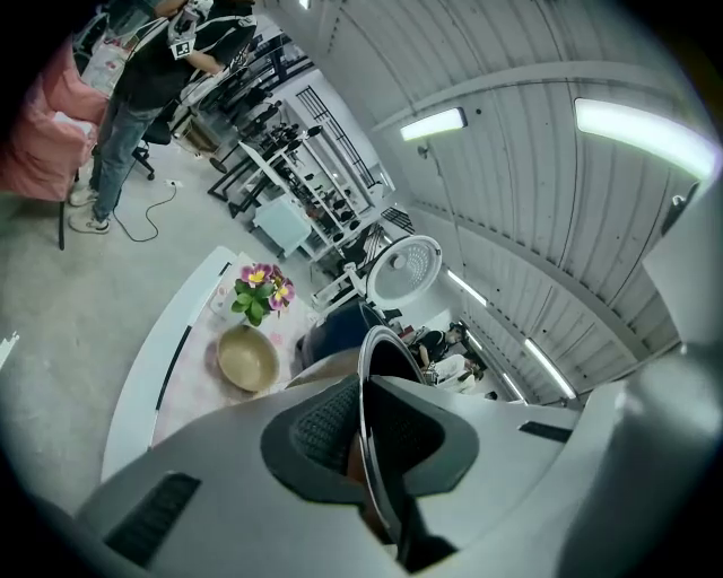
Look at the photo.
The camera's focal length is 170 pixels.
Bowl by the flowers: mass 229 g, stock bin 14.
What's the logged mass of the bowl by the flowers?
229 g
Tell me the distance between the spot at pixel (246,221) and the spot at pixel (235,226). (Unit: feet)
1.2ft.
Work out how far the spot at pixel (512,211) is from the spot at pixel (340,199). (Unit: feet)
9.3ft.
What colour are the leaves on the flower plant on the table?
The leaves are green.
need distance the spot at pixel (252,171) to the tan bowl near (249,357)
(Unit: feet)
12.2ft.
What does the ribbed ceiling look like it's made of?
Corrugated metal panels
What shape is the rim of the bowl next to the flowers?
The bowl's rim is round.
